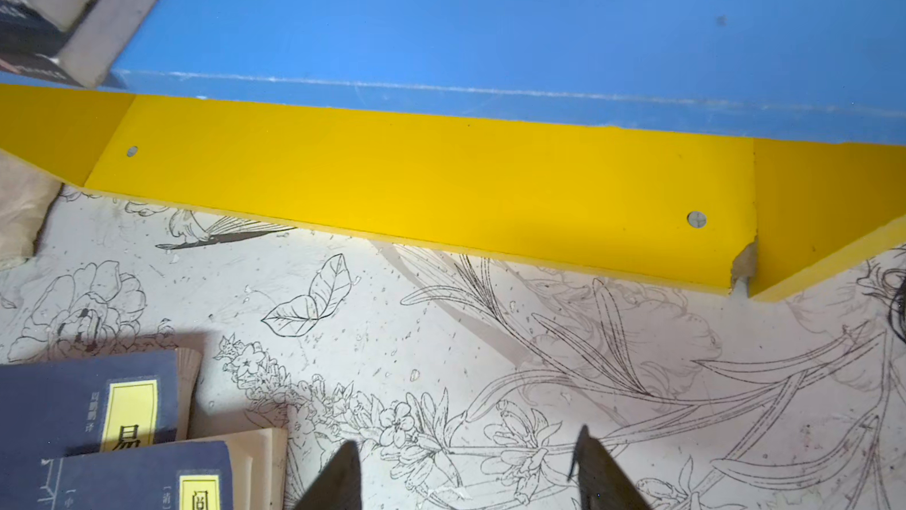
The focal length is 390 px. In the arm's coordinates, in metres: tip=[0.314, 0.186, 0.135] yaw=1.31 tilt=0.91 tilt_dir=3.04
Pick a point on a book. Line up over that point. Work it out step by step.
Book: pixel (70, 57)
Where the gripper would land: (510, 445)
Gap right in the picture ≈ -0.132 m
Gap up in the picture ≈ 0.117 m
Picture right, in the arm's axes = (cos(yaw), sin(yaw)) = (cos(1.31), sin(1.31)) = (0.258, 0.966)
Picture up, in the arm's axes = (-sin(yaw), cos(yaw)) = (-0.966, 0.258)
Move = gap right · picture right + gap up · picture up = -0.132 · (0.258, 0.966) + 0.117 · (-0.966, 0.258) = (-0.147, -0.097) m
Target = tip + move = (0.314, 0.186) + (-0.147, -0.097) = (0.167, 0.089) m
Distance to move = √((-0.147)² + (-0.097)²) = 0.176 m
Lined up already (within 0.02 m)? 0.176 ≥ 0.02, so no
